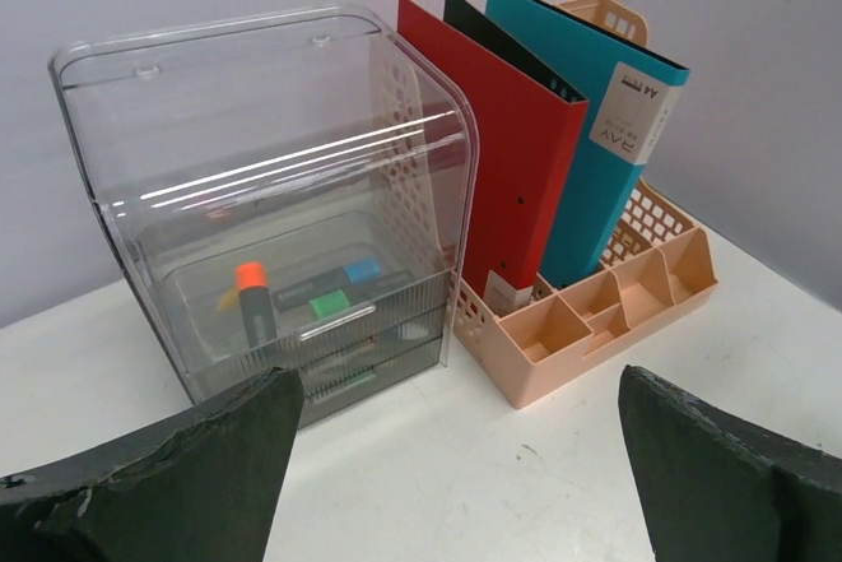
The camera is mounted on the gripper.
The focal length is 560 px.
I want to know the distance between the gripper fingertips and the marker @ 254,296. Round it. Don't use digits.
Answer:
Twenty-nine centimetres
